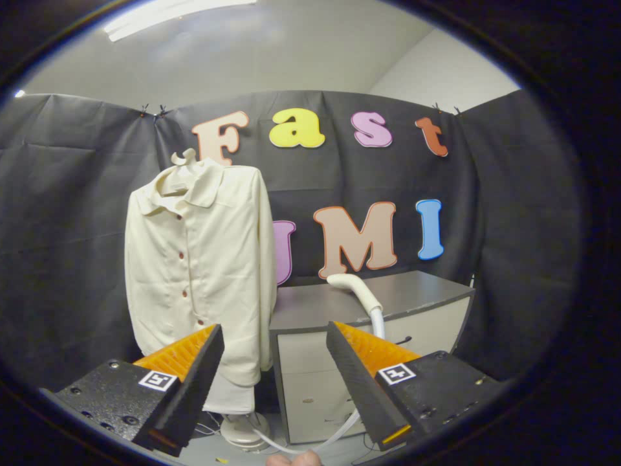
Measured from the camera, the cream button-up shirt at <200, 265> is 16.1 in away.
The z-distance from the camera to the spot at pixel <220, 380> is 14.1 in.
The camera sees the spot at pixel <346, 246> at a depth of 32.5 in.
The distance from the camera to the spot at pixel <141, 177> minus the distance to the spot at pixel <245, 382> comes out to 10.7 in.
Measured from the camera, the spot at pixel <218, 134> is 29.9 in away.
